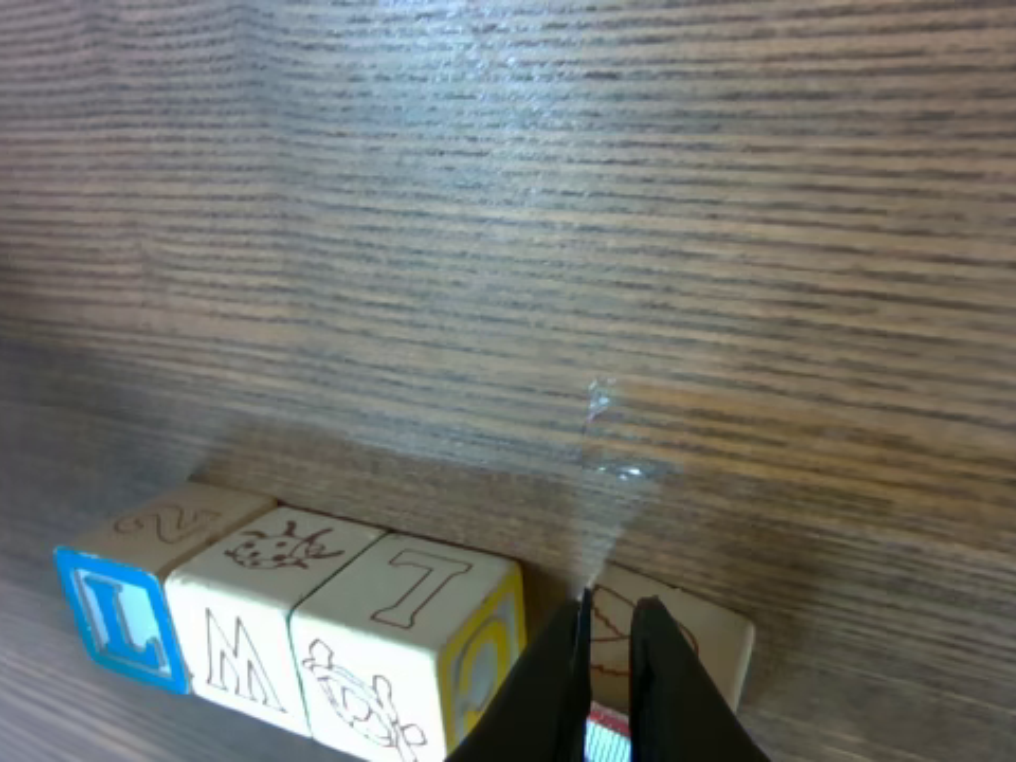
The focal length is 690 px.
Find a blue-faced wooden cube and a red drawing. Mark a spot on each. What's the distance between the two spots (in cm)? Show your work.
Blue-faced wooden cube: pixel (115, 568), depth ≈ 12.8 cm
Red drawing: pixel (176, 519), depth ≈ 14.3 cm
Offset in the image plane ≈ 0.7 cm
Depth offset = 14.3 - 12.8 = 1.5 cm
Straight-line distance = √(offset in the image plane² + depth offset²) = √(0.7² + 1.5²) = 1.7 cm
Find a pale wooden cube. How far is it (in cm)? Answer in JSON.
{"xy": [238, 589], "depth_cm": 12.1}
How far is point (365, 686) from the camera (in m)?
0.113
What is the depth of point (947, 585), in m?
0.102
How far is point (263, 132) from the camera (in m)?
0.121
